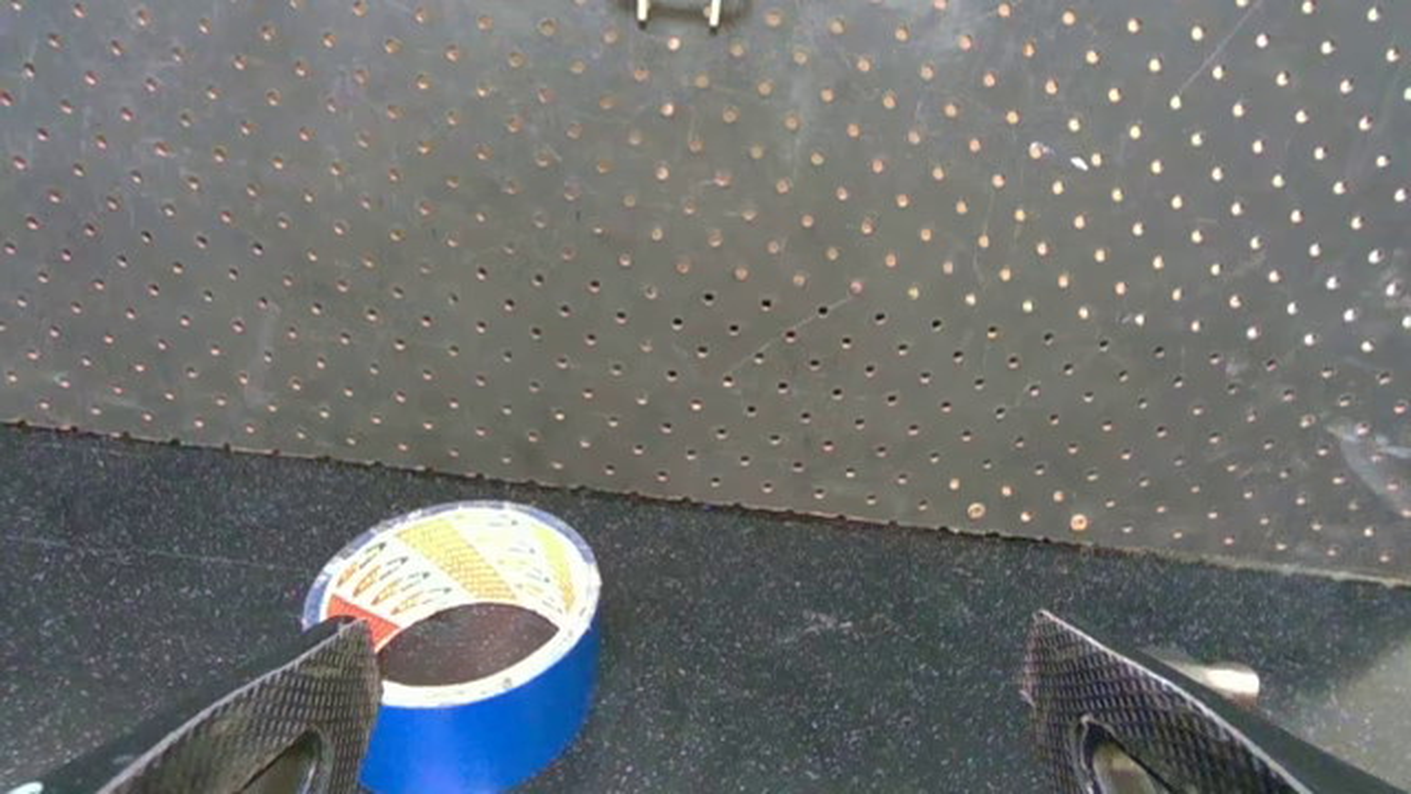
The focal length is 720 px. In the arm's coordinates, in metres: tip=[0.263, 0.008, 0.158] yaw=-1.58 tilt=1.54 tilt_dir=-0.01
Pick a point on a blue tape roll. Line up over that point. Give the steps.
Blue tape roll: at (459, 629)
Where the gripper would land: below the image
Gap right in the image ~ -0.082 m
Gap up in the image ~ 0.125 m
Image right, in the arm's axes = (cos(yaw), sin(yaw)) = (cos(-1.58), sin(-1.58)) = (-0.009, -1.000)
Image up, in the arm's axes = (-sin(yaw), cos(yaw)) = (1.000, -0.009)
Move = gap right * image right + gap up * image up = -0.082 * (-0.009, -1.000) + 0.125 * (1.000, -0.009) = (0.126, 0.081) m
New position = tip + move = (0.263, 0.008) + (0.126, 0.081) = (0.389, 0.089) m
Length of the move = sqrt(0.126**2 + 0.081**2) = 0.150 m
Already lined up (within 0.02 m)? 0.150 >= 0.02, so no
